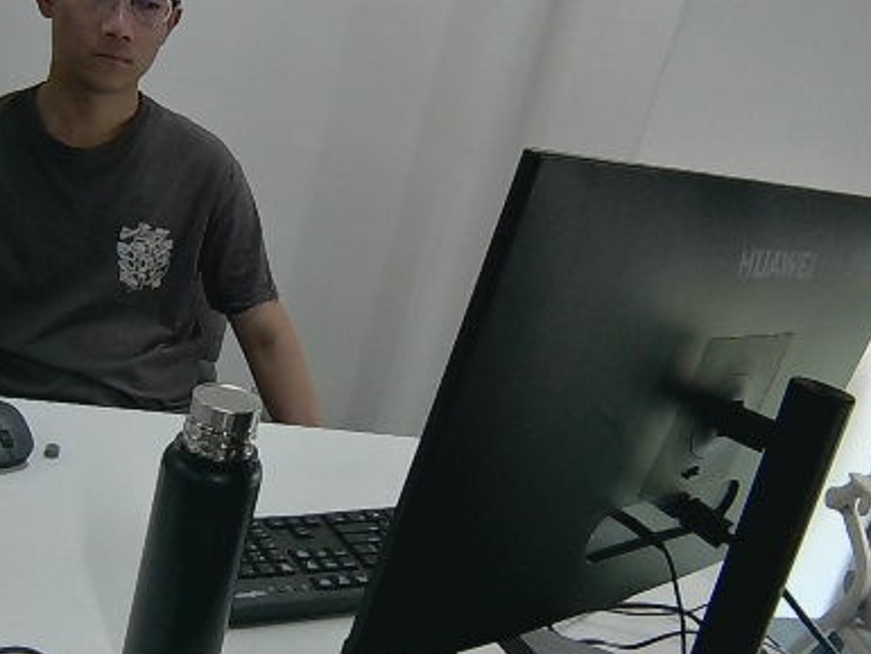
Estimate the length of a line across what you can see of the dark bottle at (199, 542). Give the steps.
Physical size ≈ 6.5 cm
Edges: (148, 532), (241, 551)
Size in the image = √((241 - 148)² + (551 - 532)²) = 95 px
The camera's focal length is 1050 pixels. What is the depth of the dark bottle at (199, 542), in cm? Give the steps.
Distance from the camera = focal length × physical size / size in the image = 1050 × 6.5 / 95 = 71.8 cm
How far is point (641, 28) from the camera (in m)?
1.89
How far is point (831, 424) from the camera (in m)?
0.65
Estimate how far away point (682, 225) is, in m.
0.59
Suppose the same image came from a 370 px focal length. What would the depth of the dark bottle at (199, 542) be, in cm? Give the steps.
Distance from the camera = focal length × physical size / size in the image = 370 × 6.5 / 95 = 25.3 cm
